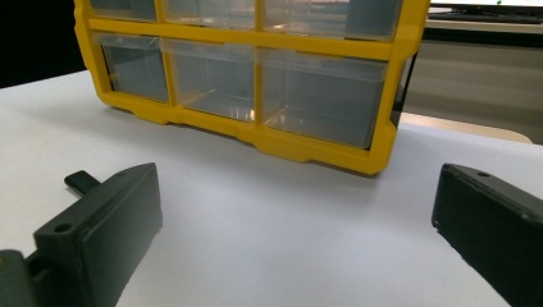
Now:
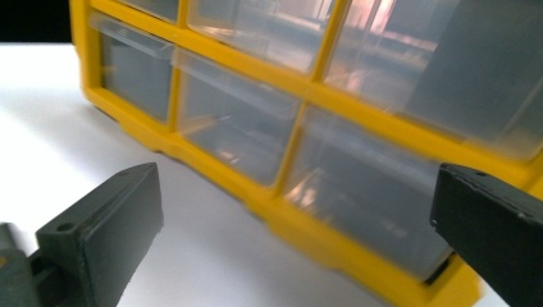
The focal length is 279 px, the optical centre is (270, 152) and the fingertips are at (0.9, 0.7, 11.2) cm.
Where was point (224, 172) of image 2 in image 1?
[219, 120]
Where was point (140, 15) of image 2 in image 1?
[128, 24]
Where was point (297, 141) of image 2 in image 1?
[260, 76]
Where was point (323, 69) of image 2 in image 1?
[261, 22]
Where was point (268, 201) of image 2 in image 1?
[253, 129]
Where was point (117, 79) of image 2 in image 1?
[122, 83]
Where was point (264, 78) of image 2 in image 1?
[224, 40]
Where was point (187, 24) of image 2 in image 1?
[165, 20]
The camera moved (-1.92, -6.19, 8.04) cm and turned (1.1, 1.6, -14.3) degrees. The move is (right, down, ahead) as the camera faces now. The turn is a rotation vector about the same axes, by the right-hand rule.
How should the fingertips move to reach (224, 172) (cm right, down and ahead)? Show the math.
In image 1: (219, 120)
Lens distortion: small
Without the rotation = (219, 120) rotated by (-1.1, -1.6, 14.3) degrees = (220, 113)
Parallax in y = 113 - 172 = -59 px
Pixels from centre = 113 - 152 = -39 px
Depth = (focal length * move down - pixels from centre * move ahead) / parallax = (279 * (-6.19) - (-39) * 8.04) / (-59) = (-1727.01 - (-313.56)) / (-59) = -1413.45 / (-59) = 24.0 cm
Right of the camera = (x - centre x) * depth / focal length = (224 - 270) * 24.0 / 279 = -4.0 cm
Down from the camera = (y - centre y) * depth / focal length = (172 - 152) * 24.0 / 279 = 1.7 cm
Offset = (right, down, depth) - fingertips = (-4.0, 1.7, 24.0) - (0.9, 0.7, 11.2) = (-4.9, 1.0, 12.8) cm
Would closing now pinch that exact spot? no
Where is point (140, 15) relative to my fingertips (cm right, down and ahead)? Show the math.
In image 1: (128, 24)
Lens distortion: small, but the parallax is too slight for a reliable depth
Depth ≈ 23.5 cm
Right of the camera ≈ -11.1 cm
Down from the camera ≈ -11.7 cm
Offset = (right, down, depth) - fingertips = (-11.1, -11.7, 23.5) - (0.9, 0.7, 11.2) = (-12.0, -12.4, 12.3) cm
Would closing now pinch that exact spot? no
